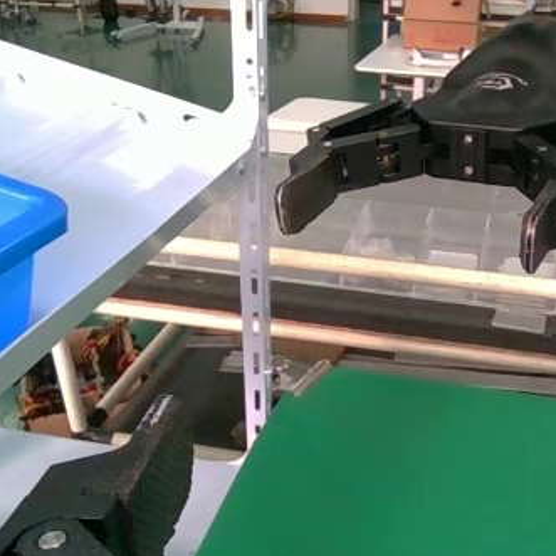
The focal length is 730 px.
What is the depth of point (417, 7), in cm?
314.8
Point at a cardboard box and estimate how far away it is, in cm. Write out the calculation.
Location: (439, 12)
Edges: (404, 19), (479, 22)
Apparent size = sqrt((479 - 404)^2 + (22 - 19)^2) = 75 px
Actual size: about 33.2 cm
Distance = focal length * actual size / apparent size = 730 * 33.2 / 75 = 323.1 cm
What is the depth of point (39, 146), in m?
0.52
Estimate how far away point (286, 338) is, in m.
1.03
